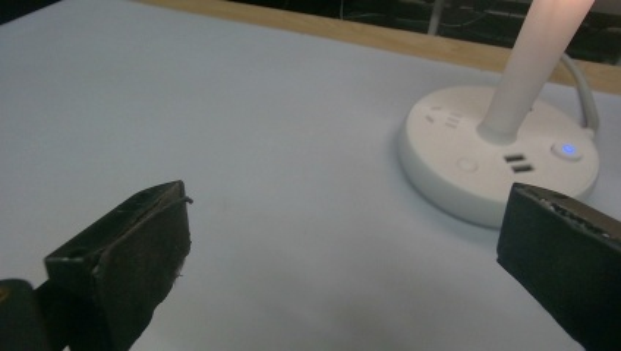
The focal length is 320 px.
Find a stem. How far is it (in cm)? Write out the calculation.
Pixel: (527, 66)
Edges: (511, 52), (549, 74)
Apparent size = √((549 − 511)² + (74 − 52)²) = 44 px
Real size ≈ 2.2 cm
Distance from the camera = focal length × real size ÷ apparent size = 320 × 2.2 ÷ 44 = 16.0 cm
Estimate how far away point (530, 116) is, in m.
0.217
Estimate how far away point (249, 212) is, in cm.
21.0
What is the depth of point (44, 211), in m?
0.218
